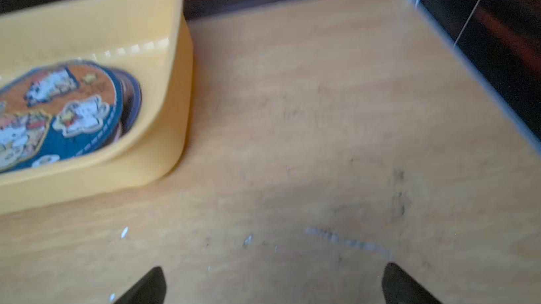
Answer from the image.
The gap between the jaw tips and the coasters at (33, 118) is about 11.8 inches.
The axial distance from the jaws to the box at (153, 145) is 3.6 inches.
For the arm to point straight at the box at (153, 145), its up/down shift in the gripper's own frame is 0.6 inches up.
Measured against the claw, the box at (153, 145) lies left.
